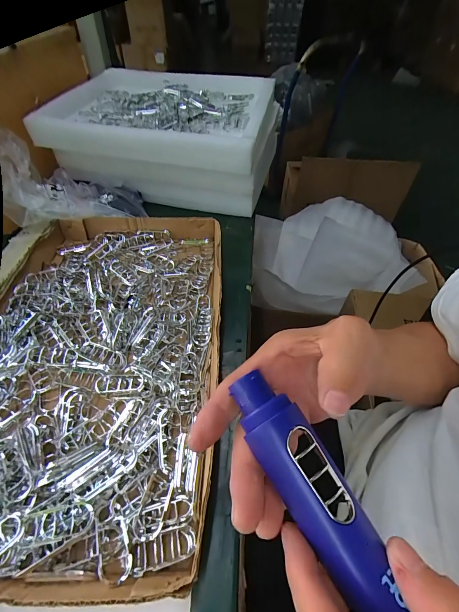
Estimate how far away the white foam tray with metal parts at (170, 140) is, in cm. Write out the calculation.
Edge pixels: (24, 125), (276, 146)
Real size ≈ 49.6 cm
Apparent size = sqrt((276 - 24)^2 + (146 - 125)^2) = 253 px
Focal length ≈ 300 px
Depth = focal length * real size / apparent size = 300 * 49.6 / 253 = 58.8 cm
